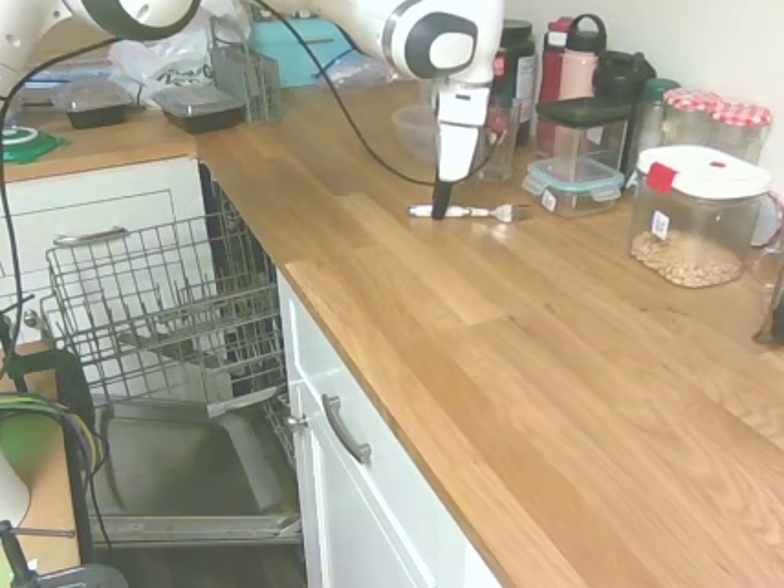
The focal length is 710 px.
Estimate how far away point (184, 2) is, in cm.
60.8
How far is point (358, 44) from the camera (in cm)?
96.3
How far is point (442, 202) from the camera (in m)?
1.078
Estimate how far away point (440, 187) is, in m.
1.060
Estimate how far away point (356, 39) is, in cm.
95.4
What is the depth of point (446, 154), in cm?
96.4
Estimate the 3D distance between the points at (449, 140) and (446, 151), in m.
0.015
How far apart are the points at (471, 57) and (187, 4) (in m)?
0.416
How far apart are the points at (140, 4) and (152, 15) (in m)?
0.014
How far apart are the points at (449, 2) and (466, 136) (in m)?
0.169
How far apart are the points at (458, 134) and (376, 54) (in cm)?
15.1
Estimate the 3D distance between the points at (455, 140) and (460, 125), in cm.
2.2
